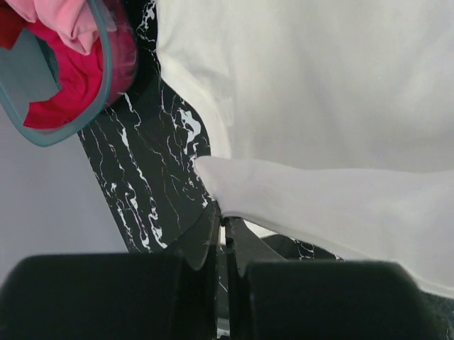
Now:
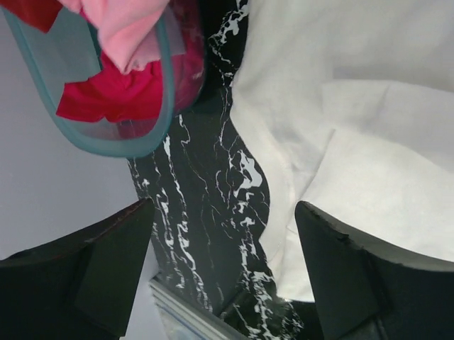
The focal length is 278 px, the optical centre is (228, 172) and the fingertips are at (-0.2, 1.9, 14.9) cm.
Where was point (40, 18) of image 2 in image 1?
[6, 35]
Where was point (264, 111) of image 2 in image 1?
[181, 58]
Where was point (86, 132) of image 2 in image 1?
[48, 132]
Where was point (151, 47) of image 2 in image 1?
[88, 18]
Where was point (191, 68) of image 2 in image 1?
[126, 47]
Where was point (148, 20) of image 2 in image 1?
out of view
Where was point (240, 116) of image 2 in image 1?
[167, 70]
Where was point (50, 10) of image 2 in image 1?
[14, 29]
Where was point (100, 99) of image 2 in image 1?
[61, 112]
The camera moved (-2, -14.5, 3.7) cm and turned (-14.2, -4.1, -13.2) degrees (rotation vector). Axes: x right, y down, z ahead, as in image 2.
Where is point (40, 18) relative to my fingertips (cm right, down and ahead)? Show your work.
In image 1: (6, 35)
Lens distortion: small
With the camera's turn undone = (6, 35) rotated by (14.2, 4.1, 13.2) degrees = (47, -109)
Disparity in y = -109 - 18 = -127 px
Pixels from centre = -109 - 172 = -281 px
Depth = (focal length * move down - pixels from centre * move ahead) / disparity = (278 * (-14.5) - (-281) * 3.7) / (-127) = (-4031 - (-1039.7)) / (-127) = -2991.3 / (-127) = 23.6 cm
Right of the camera ~ -16.2 cm
Down from the camera ~ -13.4 cm
Offset = (right, down, depth) - fingertips = (-16.2, -13.4, 23.6) - (-0.2, 1.9, 14.9) = (-16.0, -15.3, 8.7) cm
Between the fingers? no
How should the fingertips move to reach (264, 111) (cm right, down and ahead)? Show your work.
In image 1: (181, 58)
Lens distortion: small
With the camera's turn undone = (181, 58) rotated by (14.2, 4.1, 13.2) degrees = (235, -39)
Disparity in y = -39 - 111 = -150 px
Pixels from centre = -39 - 172 = -211 px
Depth = (focal length * move down - pixels from centre * move ahead) / disparity = (278 * (-14.5) - (-211) * 3.7) / (-150) = (-4031 - (-780.7)) / (-150) = -3250.3 / (-150) = 21.7 cm
Right of the camera = (x - centre x) * depth / focal length = (264 - 228) * 21.7 / 278 = 2.8 cm
Down from the camera = (y - centre y) * depth / focal length = (111 - 172) * 21.7 / 278 = -4.8 cm
Offset = (right, down, depth) - fingertips = (2.8, -4.8, 21.7) - (-0.2, 1.9, 14.9) = (3.0, -6.7, 6.8) cm
Between the fingers? no
